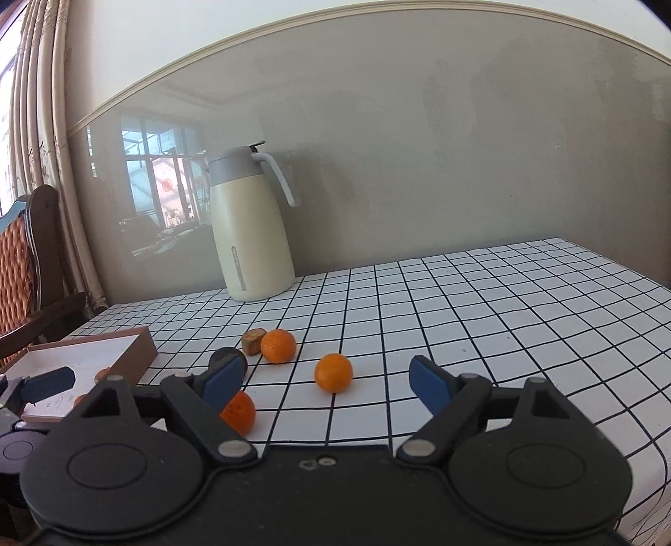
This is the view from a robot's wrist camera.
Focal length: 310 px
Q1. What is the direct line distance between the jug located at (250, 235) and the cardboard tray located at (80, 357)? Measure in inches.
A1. Approximately 14.6 inches.

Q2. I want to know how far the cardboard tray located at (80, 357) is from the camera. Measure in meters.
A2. The depth is 0.392 meters.

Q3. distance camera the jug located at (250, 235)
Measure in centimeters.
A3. Around 51.7 centimeters.

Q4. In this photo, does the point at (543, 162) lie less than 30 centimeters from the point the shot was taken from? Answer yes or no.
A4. no

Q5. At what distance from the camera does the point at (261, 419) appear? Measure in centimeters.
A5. I'd estimate 25.0 centimeters.

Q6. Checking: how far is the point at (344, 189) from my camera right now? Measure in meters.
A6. Roughly 0.607 meters.

